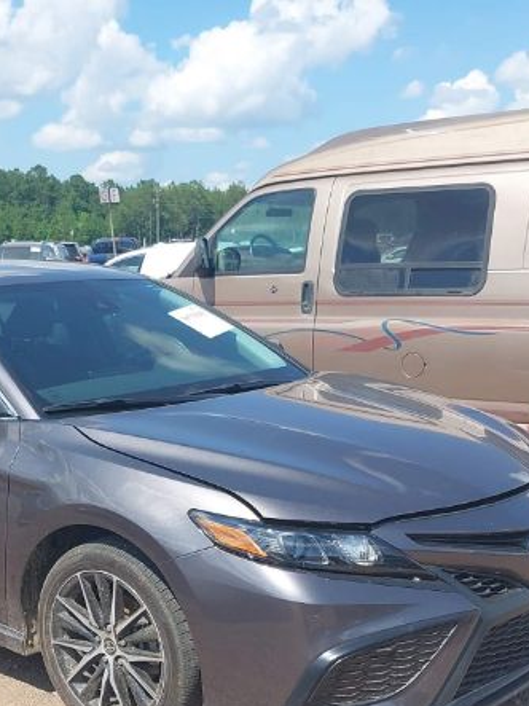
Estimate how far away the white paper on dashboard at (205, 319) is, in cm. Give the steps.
Edges: (169, 313), (234, 329)
Actual span ≈ 31.0 cm
Span in pixels = sqrt((234 - 169)^2 + (329 - 313)^2) = 67 px
Focal length ≈ 1120 px
Depth = focal length * actual span / span in pixels = 1120 * 31.0 / 67 = 518.2 cm
